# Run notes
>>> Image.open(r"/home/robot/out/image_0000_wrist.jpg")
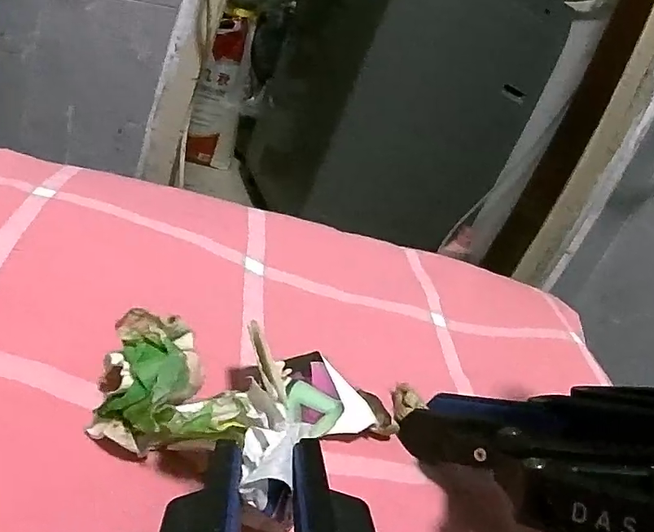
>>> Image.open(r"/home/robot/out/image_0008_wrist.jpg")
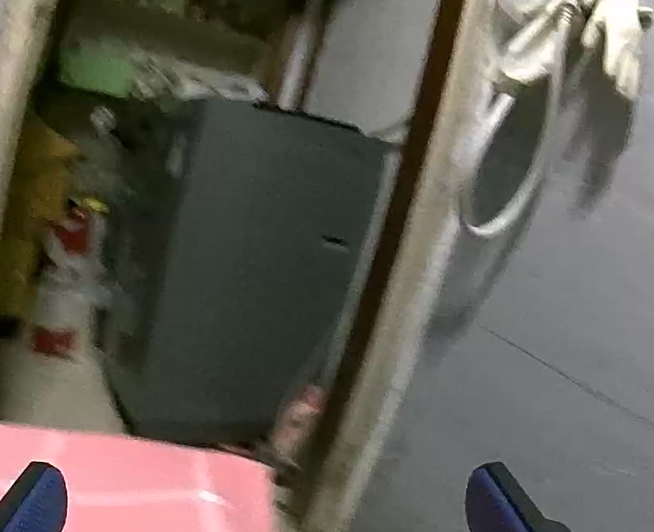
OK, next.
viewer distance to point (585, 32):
25.3 inches.
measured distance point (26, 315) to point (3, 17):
46.6 inches.
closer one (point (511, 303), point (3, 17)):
Point (3, 17).
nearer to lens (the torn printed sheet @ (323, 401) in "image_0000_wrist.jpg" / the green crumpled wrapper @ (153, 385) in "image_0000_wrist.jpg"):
The green crumpled wrapper.
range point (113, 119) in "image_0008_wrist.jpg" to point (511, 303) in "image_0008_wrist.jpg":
50.8 inches.
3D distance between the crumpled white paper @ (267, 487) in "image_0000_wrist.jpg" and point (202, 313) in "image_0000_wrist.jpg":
3.8 inches.
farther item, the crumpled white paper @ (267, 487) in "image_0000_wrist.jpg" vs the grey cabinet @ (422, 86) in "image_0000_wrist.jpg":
The grey cabinet.
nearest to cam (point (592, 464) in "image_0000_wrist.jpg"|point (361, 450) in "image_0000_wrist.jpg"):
Point (592, 464) in "image_0000_wrist.jpg".
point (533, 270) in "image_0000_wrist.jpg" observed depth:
36.6 inches.
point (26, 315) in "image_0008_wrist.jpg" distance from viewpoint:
55.1 inches.
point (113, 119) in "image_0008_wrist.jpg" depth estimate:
57.2 inches.
